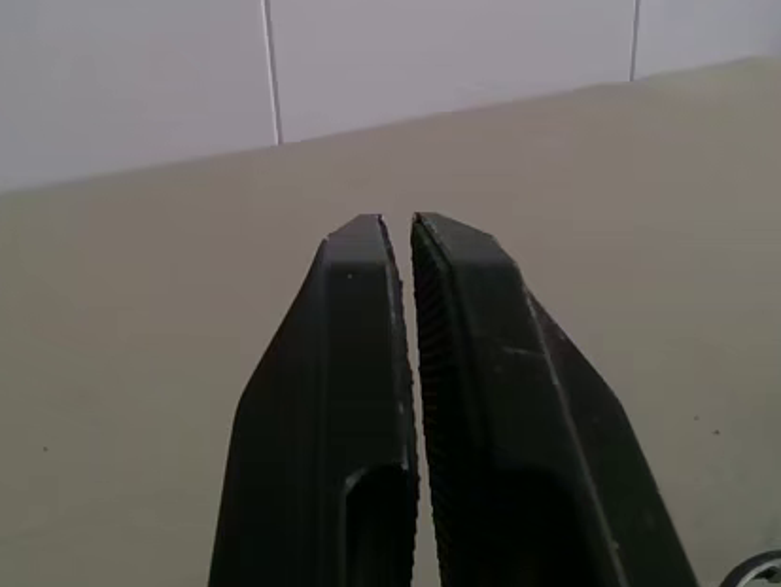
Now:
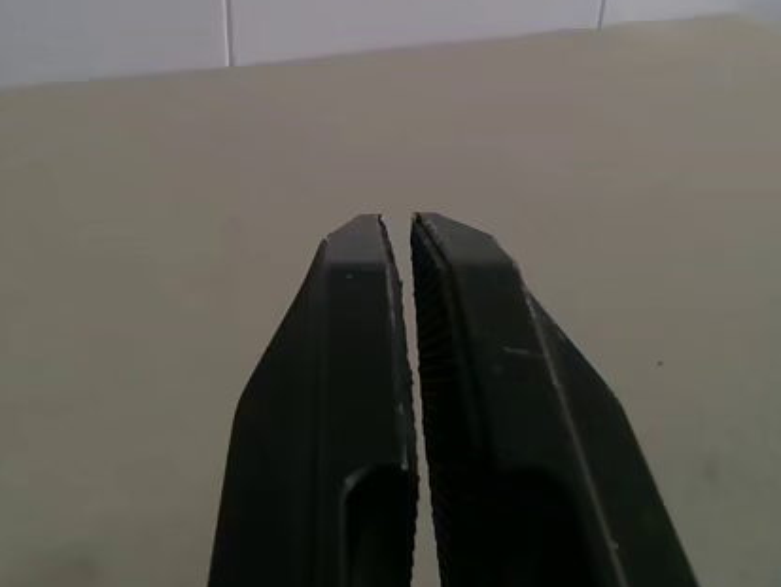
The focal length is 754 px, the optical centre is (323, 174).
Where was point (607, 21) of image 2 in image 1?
[640, 73]
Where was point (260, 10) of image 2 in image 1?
[301, 87]
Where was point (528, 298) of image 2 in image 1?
on the gripper
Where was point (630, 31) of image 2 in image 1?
[664, 80]
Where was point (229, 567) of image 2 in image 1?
on the gripper
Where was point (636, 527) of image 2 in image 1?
on the gripper
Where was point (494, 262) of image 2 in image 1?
on the gripper
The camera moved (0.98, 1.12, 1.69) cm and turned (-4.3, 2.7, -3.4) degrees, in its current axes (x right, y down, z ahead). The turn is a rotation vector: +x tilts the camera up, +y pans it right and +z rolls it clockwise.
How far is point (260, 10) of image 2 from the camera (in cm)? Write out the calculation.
In image 1: (301, 87)
Lens distortion: small
Corrected for the turn = (301, 87) rotated by (4.3, -2.7, 3.4) degrees = (272, 27)
Shift in y = 27 − 10 = 17 px
Pixels from centre = 27 − 174 = -147 px
Depth = (focal length × move down − pixels from centre × move ahead) / shift = (754 × 1.12 − (-147) × 1.69) / 17 = (844.48 − (-248.43)) / 17 = 1092.91 / 17 = 64.3 cm
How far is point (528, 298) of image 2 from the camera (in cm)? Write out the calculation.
In image 1: it moves with the camera, so can't triangulate
Estimated depth ≈ 7.5 cm
